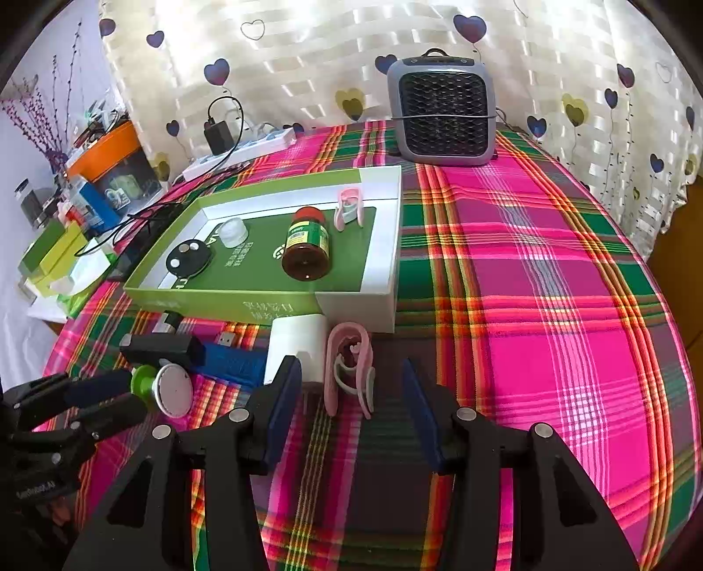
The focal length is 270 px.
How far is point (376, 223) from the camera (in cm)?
21.9
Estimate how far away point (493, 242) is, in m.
0.181
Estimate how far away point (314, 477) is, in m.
0.107
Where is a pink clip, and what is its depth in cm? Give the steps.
Pixel: (350, 203)
Endpoints: (335, 209), (362, 209)
Apparent size = 362 − 335 = 27 px
Actual size ≈ 2.2 cm
Depth = focal length × actual size / apparent size = 270 × 2.2 / 27 = 22.0 cm
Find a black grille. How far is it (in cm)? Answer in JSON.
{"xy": [435, 92], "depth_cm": 21.0}
